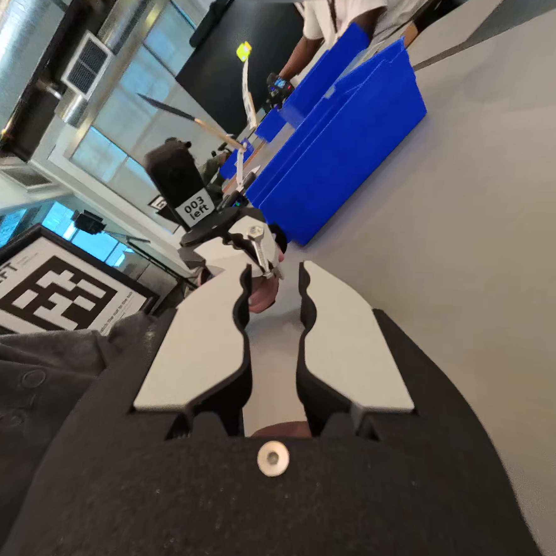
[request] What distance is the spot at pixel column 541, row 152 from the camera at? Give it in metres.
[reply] 0.207
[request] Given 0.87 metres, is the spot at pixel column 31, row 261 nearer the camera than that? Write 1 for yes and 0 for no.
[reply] 1
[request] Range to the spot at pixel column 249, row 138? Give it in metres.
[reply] 4.550
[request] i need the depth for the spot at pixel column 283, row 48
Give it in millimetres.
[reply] 3298
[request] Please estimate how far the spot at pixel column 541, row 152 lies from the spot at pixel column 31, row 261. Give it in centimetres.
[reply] 81.9
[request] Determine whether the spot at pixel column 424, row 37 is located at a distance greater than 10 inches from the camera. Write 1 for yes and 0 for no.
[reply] 1
